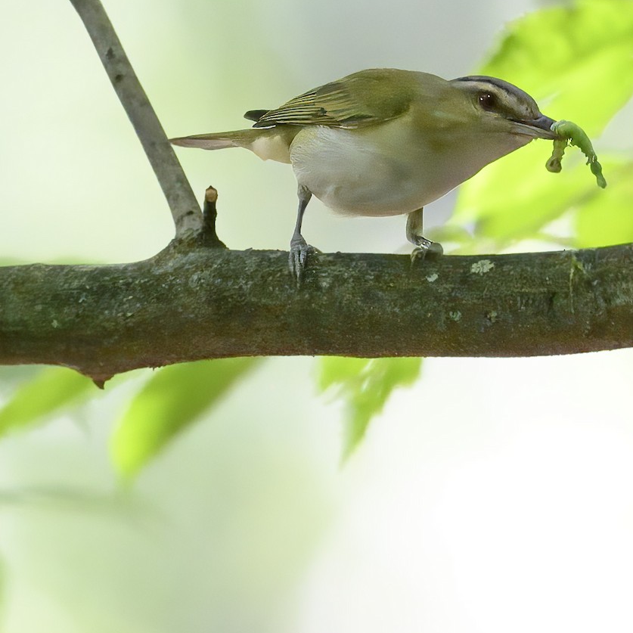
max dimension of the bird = 13.4 centimeters
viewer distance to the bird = 50.8 centimeters
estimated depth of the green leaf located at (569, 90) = 44.0 centimeters
